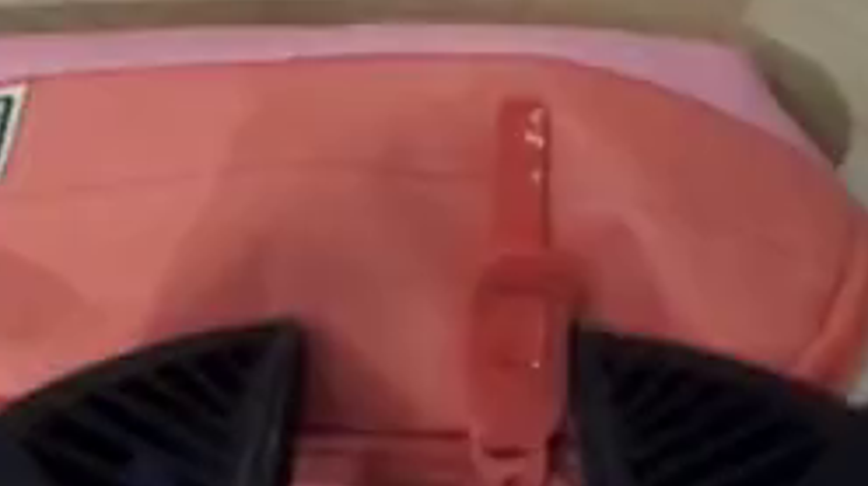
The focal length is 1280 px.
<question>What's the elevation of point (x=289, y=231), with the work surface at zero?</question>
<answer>About 62 mm</answer>
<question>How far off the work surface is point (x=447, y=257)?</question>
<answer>About 64 mm</answer>
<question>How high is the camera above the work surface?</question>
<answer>About 226 mm</answer>
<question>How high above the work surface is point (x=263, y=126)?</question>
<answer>About 44 mm</answer>
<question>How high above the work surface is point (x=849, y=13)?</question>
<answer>About 0 mm</answer>
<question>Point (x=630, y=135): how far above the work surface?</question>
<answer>About 39 mm</answer>
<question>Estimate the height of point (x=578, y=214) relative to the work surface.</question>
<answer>About 54 mm</answer>
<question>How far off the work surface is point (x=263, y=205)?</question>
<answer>About 58 mm</answer>
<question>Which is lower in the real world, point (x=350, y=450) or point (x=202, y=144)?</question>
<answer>Point (x=202, y=144)</answer>
